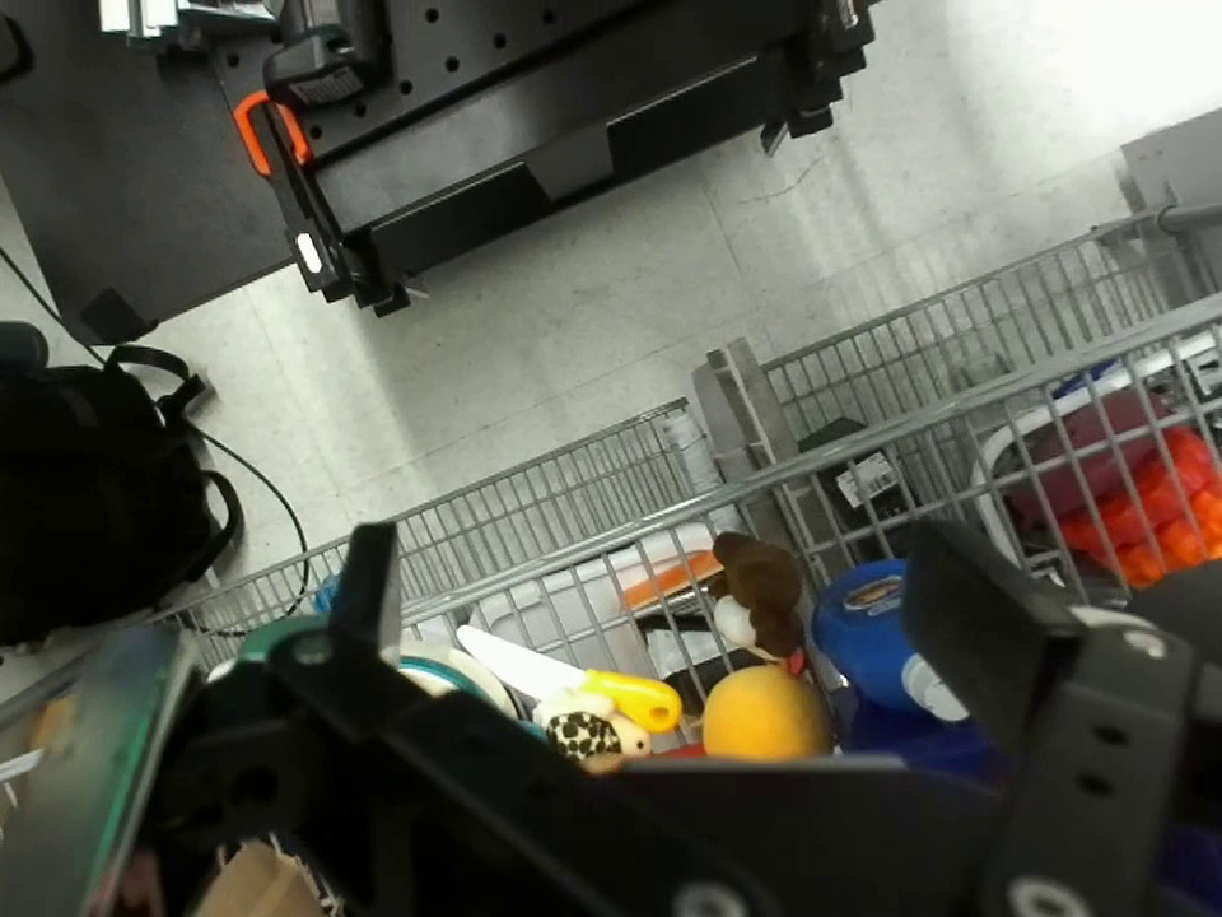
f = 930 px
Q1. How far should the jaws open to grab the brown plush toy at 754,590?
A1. 4 cm

